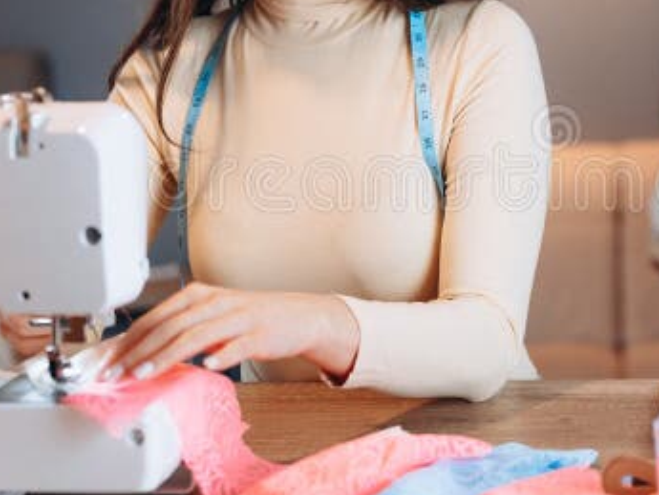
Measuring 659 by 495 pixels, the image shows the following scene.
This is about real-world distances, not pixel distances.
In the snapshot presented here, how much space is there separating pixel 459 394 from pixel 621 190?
2.43 meters

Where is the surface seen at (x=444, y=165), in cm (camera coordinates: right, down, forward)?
(13, -9, 181)

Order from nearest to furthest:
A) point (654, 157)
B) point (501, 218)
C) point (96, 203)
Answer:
point (96, 203) < point (501, 218) < point (654, 157)

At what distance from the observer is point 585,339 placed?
12.7ft

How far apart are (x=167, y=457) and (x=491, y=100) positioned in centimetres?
67

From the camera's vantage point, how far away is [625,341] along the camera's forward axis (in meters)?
3.84

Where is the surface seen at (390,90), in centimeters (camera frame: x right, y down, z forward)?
(7, -18, 184)

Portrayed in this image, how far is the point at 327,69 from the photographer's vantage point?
6.08 ft

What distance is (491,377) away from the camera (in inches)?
62.5

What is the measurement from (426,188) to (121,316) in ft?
1.71

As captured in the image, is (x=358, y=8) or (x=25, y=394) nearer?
(x=25, y=394)

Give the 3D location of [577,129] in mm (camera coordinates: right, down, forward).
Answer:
(627, -298, 3918)

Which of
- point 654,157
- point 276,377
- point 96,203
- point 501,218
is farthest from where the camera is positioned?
point 654,157

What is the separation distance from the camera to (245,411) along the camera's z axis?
1609 millimetres

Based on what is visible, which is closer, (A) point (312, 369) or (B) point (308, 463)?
(B) point (308, 463)

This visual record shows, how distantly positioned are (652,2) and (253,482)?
2.78 meters

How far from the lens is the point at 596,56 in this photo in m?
3.87

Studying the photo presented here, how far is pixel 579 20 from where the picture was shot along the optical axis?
12.6ft

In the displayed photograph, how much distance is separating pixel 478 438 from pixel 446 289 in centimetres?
22

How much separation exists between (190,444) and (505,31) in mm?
704

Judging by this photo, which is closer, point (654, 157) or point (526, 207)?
point (526, 207)

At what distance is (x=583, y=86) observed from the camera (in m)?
3.88

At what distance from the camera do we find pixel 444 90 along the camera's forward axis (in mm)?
1809
